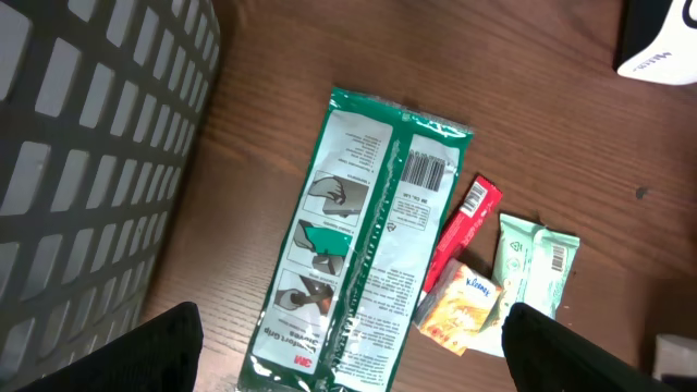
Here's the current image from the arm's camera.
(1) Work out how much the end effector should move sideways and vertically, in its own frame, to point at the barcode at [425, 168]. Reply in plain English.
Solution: The sideways and vertical offset from the gripper's axis to the barcode at [425, 168] is 0.069 m to the right and 0.049 m down.
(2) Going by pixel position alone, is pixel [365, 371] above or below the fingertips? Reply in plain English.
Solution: Pixel [365, 371] appears below the fingertips in the picture.
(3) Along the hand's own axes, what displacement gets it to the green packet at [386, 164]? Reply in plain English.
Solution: In the gripper's own frame, the offset from the fingertips to the green packet at [386, 164] is 0.032 m to the right, 0.045 m down and 0.235 m forward.
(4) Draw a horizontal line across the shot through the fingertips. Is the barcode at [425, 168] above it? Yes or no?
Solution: Yes.
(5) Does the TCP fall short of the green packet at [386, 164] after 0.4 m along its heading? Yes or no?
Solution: no
